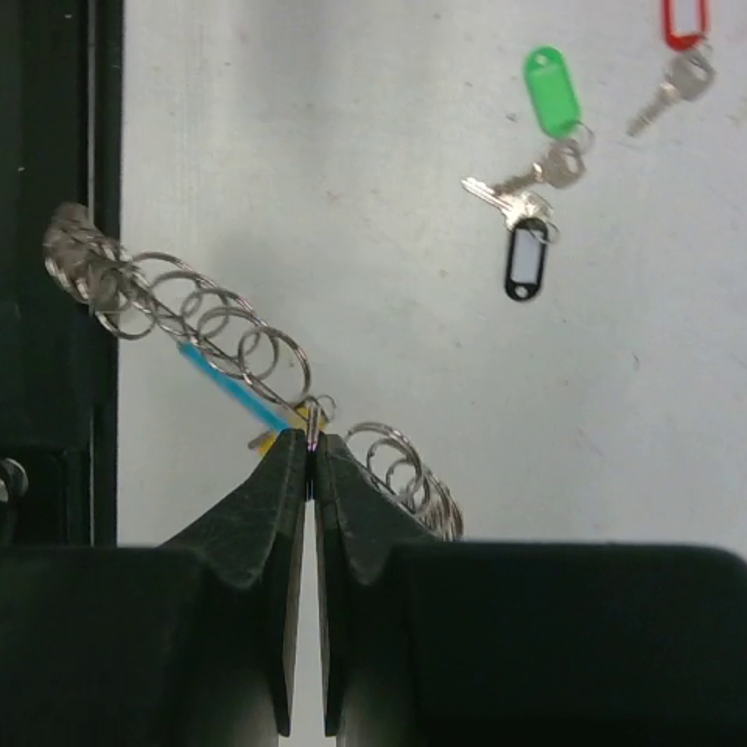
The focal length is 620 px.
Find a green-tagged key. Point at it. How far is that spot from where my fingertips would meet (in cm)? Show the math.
Where the fingertips would meet: at (309, 448), depth ≈ 14.9 cm
Green-tagged key: at (548, 78), depth ≈ 33.4 cm
Ahead = object depth − fingertip depth = 33.4 − 14.9 = 18.5 cm
Right of the fingertips ≈ 12.7 cm
Down from the fingertips ≈ -18.0 cm
Total distance = √(ahead² + right² + down²) = √(18.5² + 12.7² + (-18.0)²) = 28.8 cm
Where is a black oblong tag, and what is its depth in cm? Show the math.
Pixel: (531, 234)
Edge pixels: (521, 301), (532, 218)
Size in pixels = √((532 − 521)² + (301 − 218)²) = 84 px
Real size ≈ 4.8 cm
Depth = focal length × real size ÷ size in pixels = 620 × 4.8 ÷ 84 = 35.4 cm
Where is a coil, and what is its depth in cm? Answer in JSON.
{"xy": [203, 315], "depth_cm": 37.3}
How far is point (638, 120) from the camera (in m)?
0.34
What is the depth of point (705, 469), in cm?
37.9
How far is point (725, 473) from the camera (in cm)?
37.9
